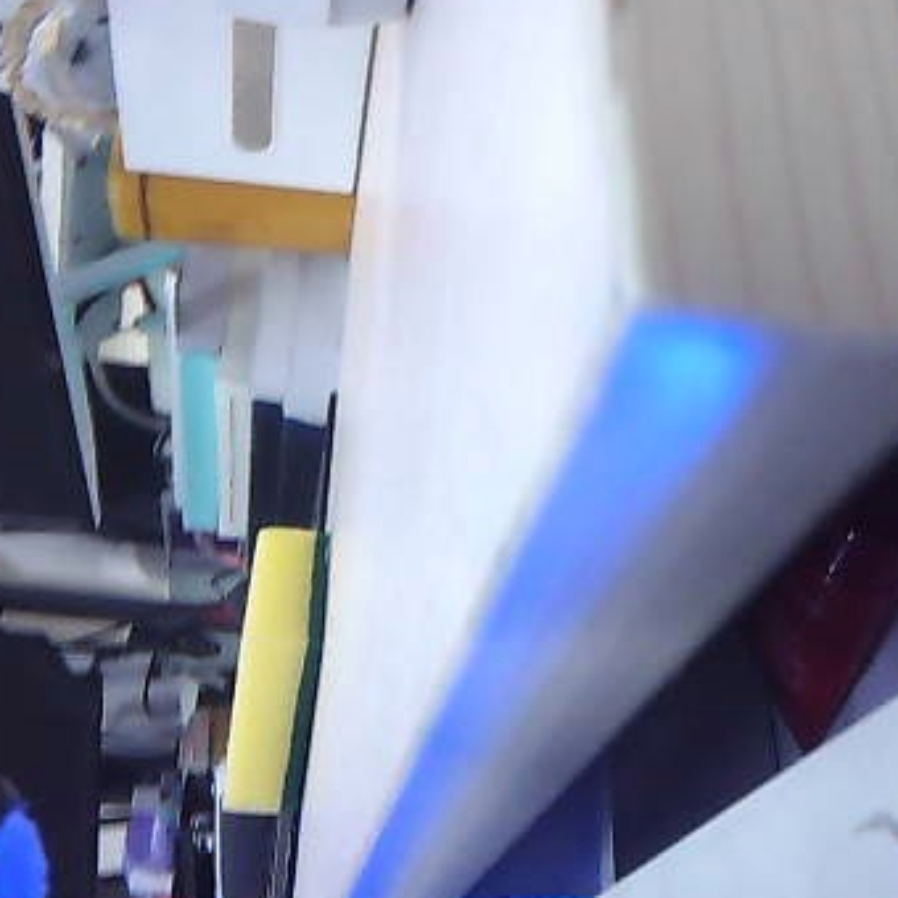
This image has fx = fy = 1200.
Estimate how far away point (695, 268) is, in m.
0.071
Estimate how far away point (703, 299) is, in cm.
7.0
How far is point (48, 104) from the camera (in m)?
0.617
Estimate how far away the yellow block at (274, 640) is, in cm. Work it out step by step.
True span ≈ 12.3 cm
Edge pixels: (250, 811), (290, 528)
Span in the image = √((290 - 250)² + (811 - 528)²) = 286 px
Depth = focal length × true span / span in the image = 1200 × 12.3 / 286 = 51.6 cm
